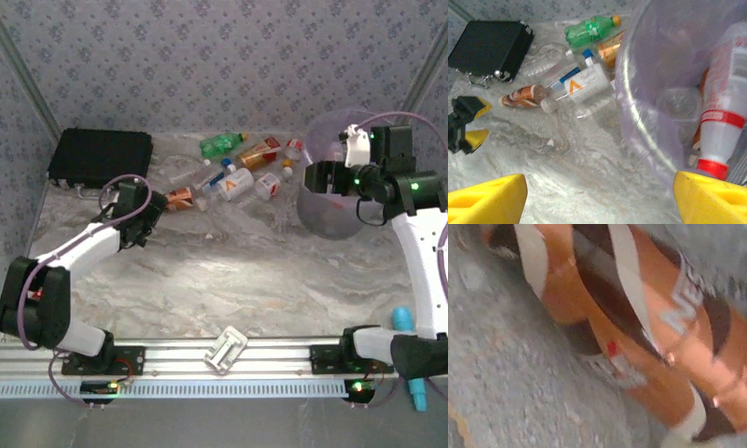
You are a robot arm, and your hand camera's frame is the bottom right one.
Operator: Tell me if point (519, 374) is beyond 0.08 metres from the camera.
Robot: yes
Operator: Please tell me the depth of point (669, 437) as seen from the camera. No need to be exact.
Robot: 23 centimetres
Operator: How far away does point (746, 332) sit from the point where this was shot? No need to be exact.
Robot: 19 centimetres
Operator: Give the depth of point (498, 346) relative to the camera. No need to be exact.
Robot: 17 centimetres
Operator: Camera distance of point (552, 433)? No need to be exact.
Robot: 20 centimetres
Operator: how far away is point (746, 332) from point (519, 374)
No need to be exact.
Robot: 9 centimetres
